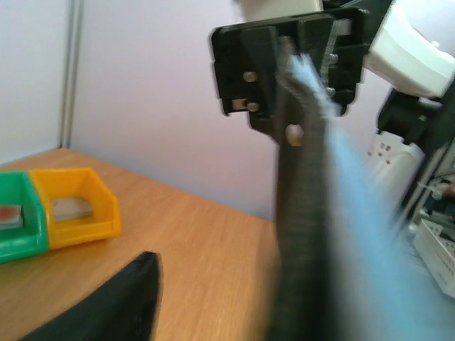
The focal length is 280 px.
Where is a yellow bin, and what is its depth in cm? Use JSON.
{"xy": [54, 184], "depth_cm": 56.3}
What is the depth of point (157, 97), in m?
0.78
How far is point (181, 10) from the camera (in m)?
0.70
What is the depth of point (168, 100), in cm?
77.1
